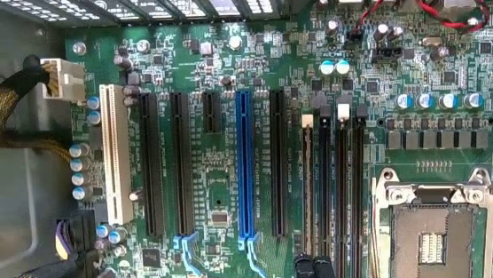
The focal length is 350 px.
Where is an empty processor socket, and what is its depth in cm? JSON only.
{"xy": [432, 238], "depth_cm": 21.8}
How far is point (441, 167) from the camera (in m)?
0.21
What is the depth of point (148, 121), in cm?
21.4
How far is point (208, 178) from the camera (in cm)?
22.4
